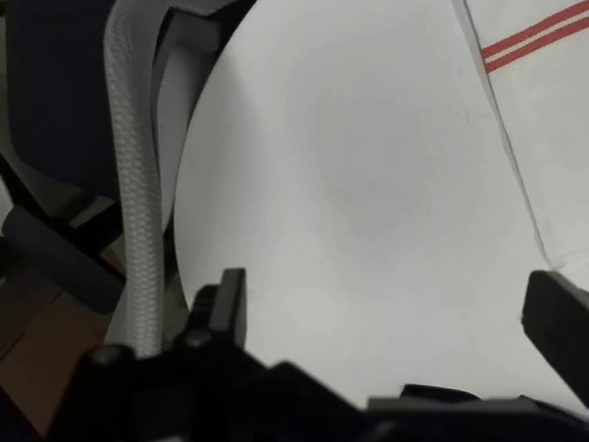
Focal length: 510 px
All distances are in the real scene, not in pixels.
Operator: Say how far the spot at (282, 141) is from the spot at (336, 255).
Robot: Estimated: 16.0 centimetres.
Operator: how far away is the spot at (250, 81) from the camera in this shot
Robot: Close to 55.7 centimetres.
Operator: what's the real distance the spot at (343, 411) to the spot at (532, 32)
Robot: ~49.5 centimetres
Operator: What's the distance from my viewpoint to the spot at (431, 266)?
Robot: I'd estimate 62.2 centimetres.
